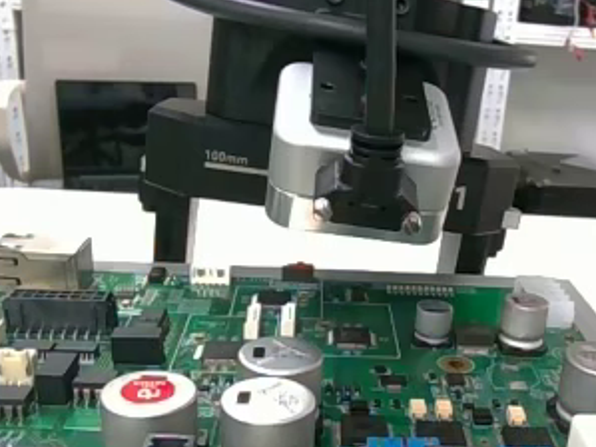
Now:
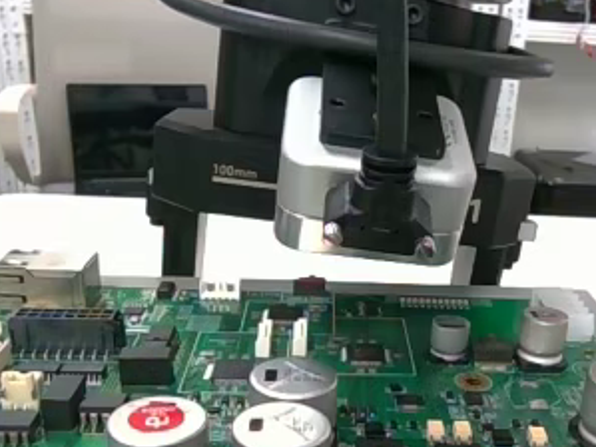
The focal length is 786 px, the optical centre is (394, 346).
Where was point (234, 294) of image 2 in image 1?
[224, 279]
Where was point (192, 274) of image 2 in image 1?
[183, 259]
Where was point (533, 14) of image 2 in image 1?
[522, 17]
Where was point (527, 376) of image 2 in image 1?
[508, 359]
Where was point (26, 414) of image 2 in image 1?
[21, 389]
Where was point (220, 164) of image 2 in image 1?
[212, 150]
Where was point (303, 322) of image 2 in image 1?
[292, 306]
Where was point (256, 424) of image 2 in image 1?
[243, 397]
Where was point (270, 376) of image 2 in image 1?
[258, 353]
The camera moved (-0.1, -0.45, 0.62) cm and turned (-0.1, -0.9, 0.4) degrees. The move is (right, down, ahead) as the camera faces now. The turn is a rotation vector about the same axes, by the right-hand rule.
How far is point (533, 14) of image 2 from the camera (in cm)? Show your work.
Match in image 1: (522, 17)
Lens distortion: small
With the camera's turn undone = (522, 17) rotated by (0.1, 0.9, -0.4) degrees = (532, 14)
Shift in x = 532 − 533 = -1 px, too small to triangulate
Depth ≈ 228.0 cm
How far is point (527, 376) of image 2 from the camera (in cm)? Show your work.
Match in image 1: (508, 359)
Lens distortion: small
With the camera's turn undone = (508, 359) rotated by (0.1, 0.9, -0.4) degrees = (521, 357)
Shift in y = 357 − 376 = -19 px
Pixels from centre = 357 − 346 = 11 px
Depth = (focal length × move down − pixels from centre × move ahead) ÷ shift = (786 × (-0.45) − 11 × 0.62) ÷ (-19) = (-353.7 − 6.82) ÷ (-19) = -360.52 ÷ (-19) = 19.0 cm
